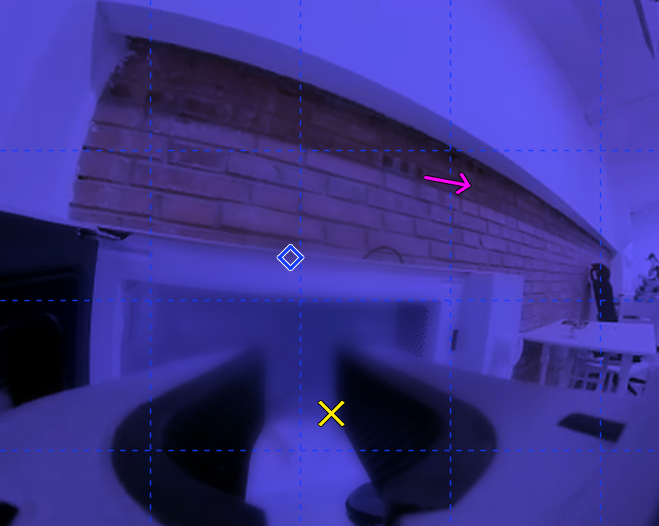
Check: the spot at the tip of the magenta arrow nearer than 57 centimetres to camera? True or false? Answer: False
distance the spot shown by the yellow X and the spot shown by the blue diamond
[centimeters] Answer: 27.5
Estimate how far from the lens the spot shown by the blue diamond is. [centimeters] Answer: 18.3
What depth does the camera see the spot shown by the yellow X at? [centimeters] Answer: 35.2
